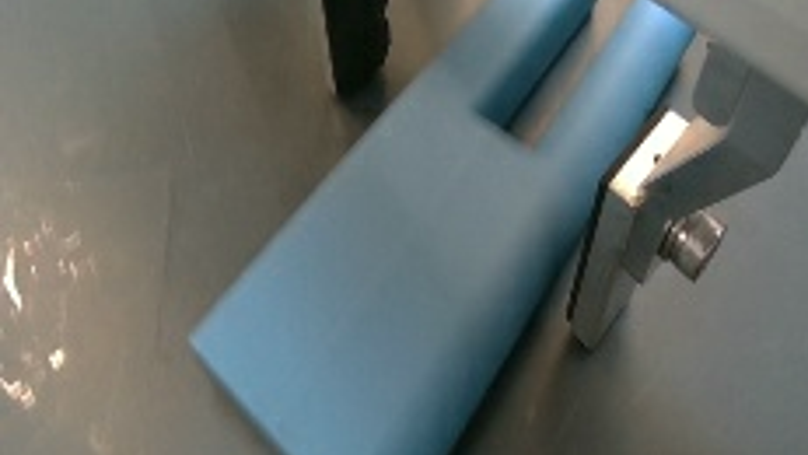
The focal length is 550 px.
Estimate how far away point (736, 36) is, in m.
0.06
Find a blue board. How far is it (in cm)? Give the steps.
Location: (376, 323)
Opposite edges: (332, 172), (542, 298)
Size in pixels = √((542 - 332)² + (298 - 172)²) = 245 px
True size ≈ 5.4 cm
Distance = focal length · true size / size in pixels = 550 · 5.4 / 245 = 12.1 cm
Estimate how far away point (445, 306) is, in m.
0.12
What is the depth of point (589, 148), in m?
0.14
